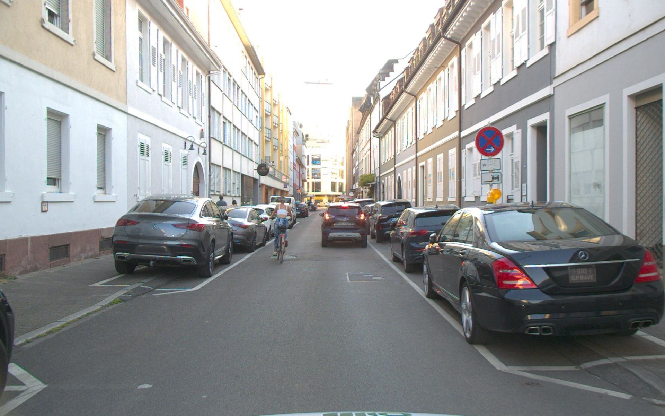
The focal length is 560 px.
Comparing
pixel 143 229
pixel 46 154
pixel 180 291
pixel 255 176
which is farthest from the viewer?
pixel 255 176

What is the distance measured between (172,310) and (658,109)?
355 inches

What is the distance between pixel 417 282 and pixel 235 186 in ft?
89.3

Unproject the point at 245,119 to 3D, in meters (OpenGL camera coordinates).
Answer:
(-6.73, 5.90, -40.71)

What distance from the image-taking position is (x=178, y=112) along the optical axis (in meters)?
22.7

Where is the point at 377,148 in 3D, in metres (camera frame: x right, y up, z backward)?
(4.36, 5.94, -62.15)

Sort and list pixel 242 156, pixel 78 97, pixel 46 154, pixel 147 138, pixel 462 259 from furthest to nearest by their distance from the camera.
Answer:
pixel 242 156 → pixel 147 138 → pixel 78 97 → pixel 46 154 → pixel 462 259

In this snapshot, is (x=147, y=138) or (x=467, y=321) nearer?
(x=467, y=321)

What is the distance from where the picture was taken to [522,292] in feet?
17.5

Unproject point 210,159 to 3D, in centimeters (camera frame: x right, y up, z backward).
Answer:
(-646, 215, -2830)

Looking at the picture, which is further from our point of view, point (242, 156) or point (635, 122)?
point (242, 156)

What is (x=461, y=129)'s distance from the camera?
22.8m

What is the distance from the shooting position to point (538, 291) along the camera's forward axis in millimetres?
5334

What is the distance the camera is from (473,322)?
626 cm

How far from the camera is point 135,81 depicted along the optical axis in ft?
57.7

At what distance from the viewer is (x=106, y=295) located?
9.49 metres

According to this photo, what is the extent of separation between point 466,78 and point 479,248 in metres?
17.0

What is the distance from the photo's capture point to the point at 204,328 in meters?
7.18

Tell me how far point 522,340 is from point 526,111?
10.9 m

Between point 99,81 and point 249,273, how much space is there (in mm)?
6566

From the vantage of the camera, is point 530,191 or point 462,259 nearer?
point 462,259

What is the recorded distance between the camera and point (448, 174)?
2580 cm

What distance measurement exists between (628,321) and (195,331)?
4.87 metres
